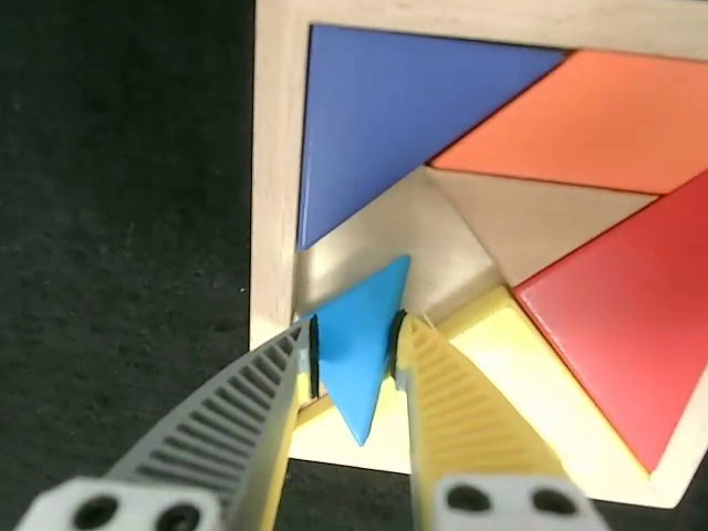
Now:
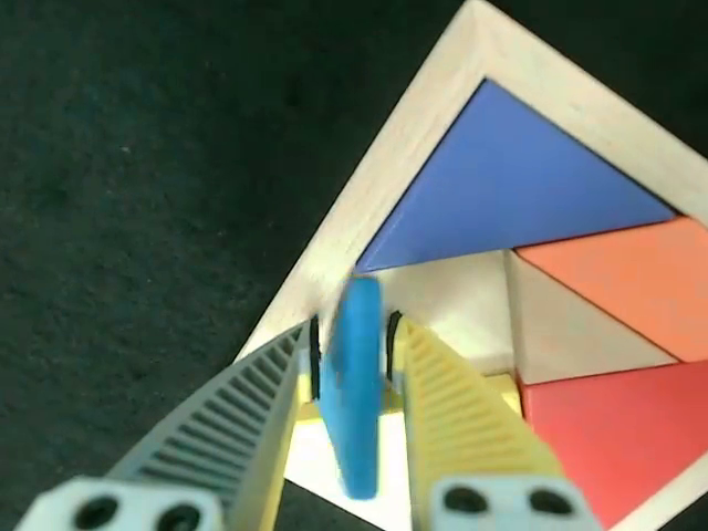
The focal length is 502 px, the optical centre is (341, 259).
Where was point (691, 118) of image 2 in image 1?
out of view
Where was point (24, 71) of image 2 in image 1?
out of view
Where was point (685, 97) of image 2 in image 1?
out of view
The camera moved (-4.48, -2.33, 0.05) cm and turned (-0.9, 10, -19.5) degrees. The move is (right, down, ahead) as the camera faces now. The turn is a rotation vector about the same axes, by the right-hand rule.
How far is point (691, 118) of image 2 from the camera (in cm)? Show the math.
Match in image 1: out of view, so can't triangulate
Depth by eye ≈ 10.9 cm
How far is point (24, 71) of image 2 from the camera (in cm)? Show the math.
Match in image 1: out of view, so can't triangulate
Depth by eye ≈ 11.3 cm
